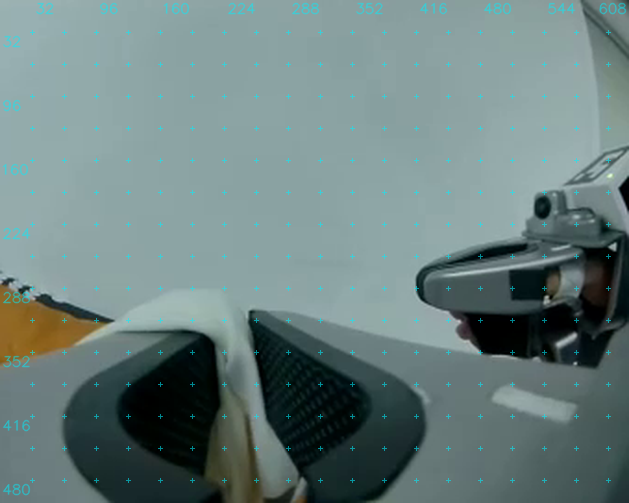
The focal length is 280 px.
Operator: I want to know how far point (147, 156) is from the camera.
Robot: roughly 0.592 m
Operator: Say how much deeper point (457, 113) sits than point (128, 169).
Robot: roughly 0.156 m
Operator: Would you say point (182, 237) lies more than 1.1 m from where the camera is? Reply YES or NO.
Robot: NO
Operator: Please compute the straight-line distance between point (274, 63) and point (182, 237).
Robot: roughly 0.520 m
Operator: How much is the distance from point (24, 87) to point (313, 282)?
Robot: roughly 1.048 m
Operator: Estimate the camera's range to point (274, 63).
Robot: roughly 0.609 m
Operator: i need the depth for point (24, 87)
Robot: roughly 0.449 m
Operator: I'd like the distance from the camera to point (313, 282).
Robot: roughly 0.750 m
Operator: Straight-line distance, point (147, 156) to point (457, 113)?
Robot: roughly 0.888 m
